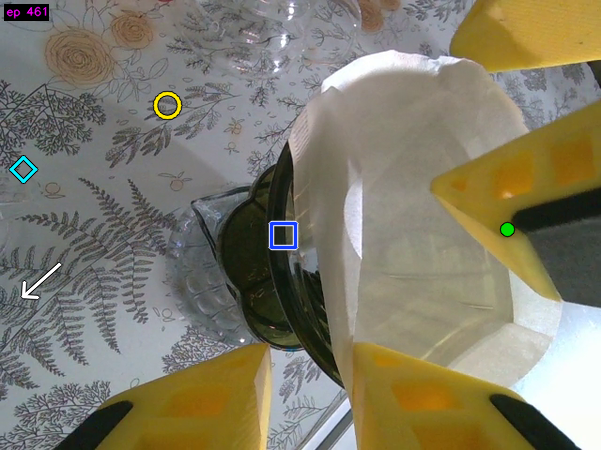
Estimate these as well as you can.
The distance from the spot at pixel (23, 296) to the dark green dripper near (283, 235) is 0.195 m.
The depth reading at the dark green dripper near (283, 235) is 0.098 m.
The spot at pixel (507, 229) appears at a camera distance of 0.073 m.
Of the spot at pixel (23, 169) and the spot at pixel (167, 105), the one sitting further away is the spot at pixel (167, 105).
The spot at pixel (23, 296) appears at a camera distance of 0.209 m.
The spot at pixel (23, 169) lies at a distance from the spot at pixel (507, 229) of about 0.258 m.
